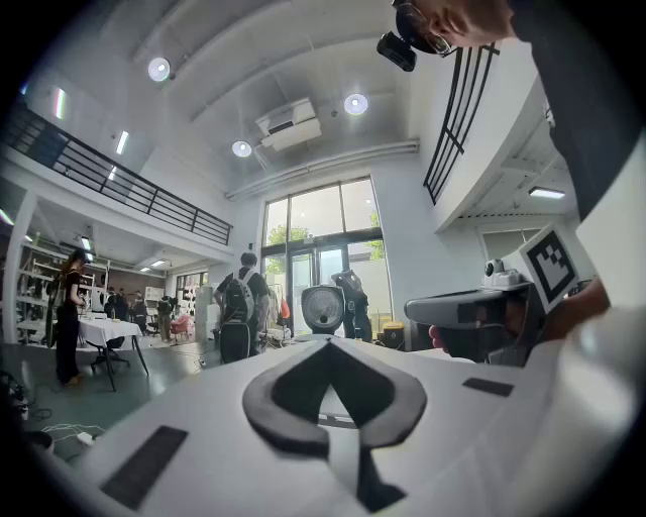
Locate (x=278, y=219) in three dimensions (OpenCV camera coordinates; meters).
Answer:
(-1.531, -1.351, 4.615)

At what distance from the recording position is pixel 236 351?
121.2 centimetres

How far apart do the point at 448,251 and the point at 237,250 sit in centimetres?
566.3

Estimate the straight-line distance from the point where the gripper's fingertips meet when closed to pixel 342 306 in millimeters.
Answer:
733

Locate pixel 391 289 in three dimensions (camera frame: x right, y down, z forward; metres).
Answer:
(1.360, 0.573, 3.032)

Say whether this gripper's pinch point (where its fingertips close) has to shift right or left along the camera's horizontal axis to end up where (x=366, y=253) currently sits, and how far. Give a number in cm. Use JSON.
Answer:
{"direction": "right", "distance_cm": 97.4}

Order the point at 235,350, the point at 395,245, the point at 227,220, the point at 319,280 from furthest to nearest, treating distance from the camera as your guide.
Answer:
the point at 227,220 → the point at 319,280 → the point at 395,245 → the point at 235,350

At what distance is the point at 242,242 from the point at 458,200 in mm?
5365

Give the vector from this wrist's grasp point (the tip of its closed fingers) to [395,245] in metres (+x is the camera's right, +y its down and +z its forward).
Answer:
(1.498, -0.409, 3.047)

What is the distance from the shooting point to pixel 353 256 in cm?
369.2

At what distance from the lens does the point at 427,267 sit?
9.288 ft

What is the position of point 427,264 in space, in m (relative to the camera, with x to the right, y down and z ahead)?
(2.109, 0.040, 2.841)

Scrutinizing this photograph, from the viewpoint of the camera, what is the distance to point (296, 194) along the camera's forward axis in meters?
4.58

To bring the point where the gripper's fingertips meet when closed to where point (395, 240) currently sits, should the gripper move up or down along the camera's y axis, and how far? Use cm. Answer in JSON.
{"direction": "up", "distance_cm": 52.4}

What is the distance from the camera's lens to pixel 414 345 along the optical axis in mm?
2196

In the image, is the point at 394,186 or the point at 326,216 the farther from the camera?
the point at 326,216

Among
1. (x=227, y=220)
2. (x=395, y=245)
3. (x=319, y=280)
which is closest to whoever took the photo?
(x=395, y=245)

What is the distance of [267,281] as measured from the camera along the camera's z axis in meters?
4.21

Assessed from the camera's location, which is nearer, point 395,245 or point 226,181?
point 395,245

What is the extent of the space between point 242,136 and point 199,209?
2.54m

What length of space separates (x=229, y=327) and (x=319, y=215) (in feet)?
11.80

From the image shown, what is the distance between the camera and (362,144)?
11.916ft

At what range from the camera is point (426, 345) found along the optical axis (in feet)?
6.28

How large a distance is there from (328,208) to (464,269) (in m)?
3.66

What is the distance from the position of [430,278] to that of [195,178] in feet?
21.60

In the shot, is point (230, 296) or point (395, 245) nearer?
point (230, 296)

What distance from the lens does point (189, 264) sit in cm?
465.9
